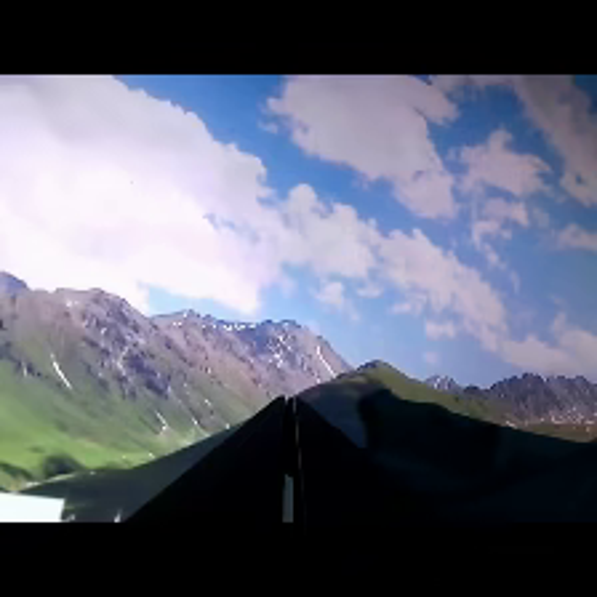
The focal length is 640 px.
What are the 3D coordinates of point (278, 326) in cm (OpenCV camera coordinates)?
(0.0, 1.4, 52.8)

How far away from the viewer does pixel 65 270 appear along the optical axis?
49.0cm

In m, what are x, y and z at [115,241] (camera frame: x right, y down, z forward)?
(-0.127, -0.053, 0.502)

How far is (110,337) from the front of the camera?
1.619 feet

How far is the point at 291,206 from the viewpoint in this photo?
54.0 cm

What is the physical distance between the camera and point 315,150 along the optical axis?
1.800 feet

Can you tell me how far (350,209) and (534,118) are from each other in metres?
0.208

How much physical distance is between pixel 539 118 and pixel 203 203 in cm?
33.1

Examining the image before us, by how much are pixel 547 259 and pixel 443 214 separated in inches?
4.38

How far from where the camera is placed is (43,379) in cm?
47.6

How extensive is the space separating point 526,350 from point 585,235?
0.421ft

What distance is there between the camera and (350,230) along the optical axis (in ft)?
1.809

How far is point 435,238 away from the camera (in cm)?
57.0

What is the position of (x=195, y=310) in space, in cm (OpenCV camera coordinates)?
(-6.6, 0.1, 51.3)

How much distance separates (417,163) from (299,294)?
0.532 feet

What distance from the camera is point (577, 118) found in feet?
2.014

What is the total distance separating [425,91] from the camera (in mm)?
574

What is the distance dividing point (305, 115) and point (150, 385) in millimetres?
260
